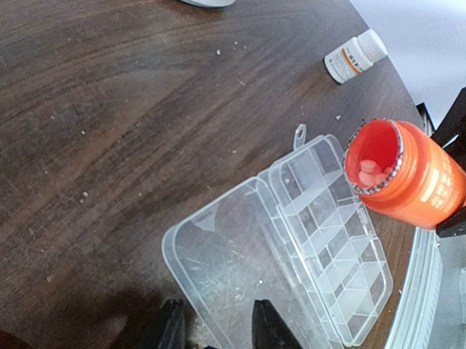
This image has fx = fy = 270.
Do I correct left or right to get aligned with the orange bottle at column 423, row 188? Right for the orange bottle at column 423, row 188.
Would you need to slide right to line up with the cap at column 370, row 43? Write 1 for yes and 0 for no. 1
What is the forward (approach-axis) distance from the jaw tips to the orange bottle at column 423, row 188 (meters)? Roughly 0.035 meters ahead of the tips.
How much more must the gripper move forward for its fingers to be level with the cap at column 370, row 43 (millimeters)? The cap at column 370, row 43 is 167 millimeters ahead.
